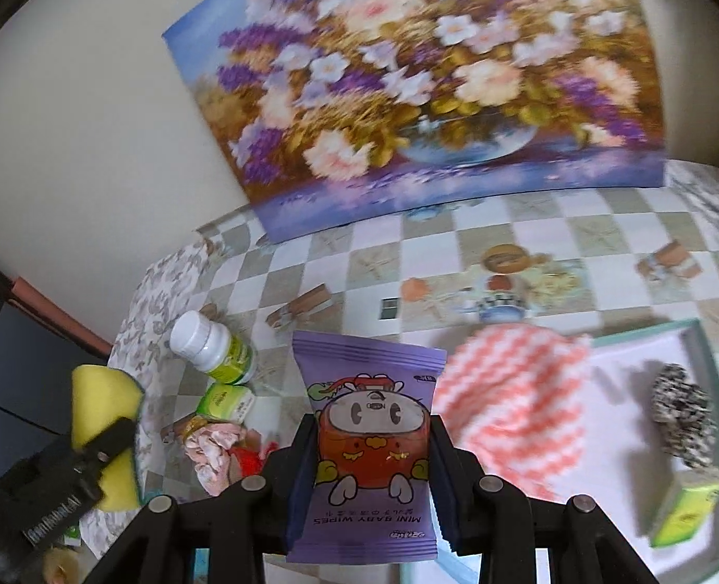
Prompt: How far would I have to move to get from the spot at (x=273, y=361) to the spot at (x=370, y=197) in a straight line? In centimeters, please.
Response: Looks like 23.8 cm.

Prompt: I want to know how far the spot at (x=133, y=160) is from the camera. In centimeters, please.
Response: Somewhere near 47.6 cm.

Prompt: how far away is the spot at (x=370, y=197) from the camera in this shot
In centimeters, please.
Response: Roughly 40.5 cm.

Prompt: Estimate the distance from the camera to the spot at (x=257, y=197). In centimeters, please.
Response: I'd say 43.4 cm.

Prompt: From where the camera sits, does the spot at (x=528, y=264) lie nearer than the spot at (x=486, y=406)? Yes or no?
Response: no

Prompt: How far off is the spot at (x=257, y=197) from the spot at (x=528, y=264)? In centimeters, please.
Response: The distance is about 36.3 cm.

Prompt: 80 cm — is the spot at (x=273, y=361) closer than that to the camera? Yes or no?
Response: yes

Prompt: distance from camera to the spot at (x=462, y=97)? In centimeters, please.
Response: 29.7 cm.

